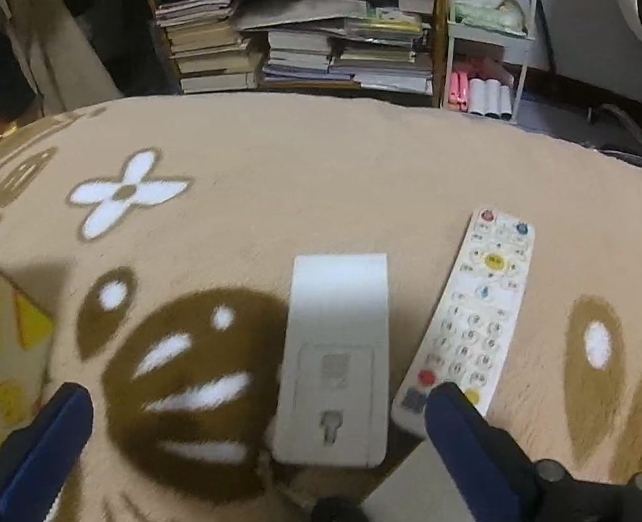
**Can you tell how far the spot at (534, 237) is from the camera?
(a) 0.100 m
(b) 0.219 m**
b

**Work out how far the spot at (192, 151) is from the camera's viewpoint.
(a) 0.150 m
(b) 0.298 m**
b

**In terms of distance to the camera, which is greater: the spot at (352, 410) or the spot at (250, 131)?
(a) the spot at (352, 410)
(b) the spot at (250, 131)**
b

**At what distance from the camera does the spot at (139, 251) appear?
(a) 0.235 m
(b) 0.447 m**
a

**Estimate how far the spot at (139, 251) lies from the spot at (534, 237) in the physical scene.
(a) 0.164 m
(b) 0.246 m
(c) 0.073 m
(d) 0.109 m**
b

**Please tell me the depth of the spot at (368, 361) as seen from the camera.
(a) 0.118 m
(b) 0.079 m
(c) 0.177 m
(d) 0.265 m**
c

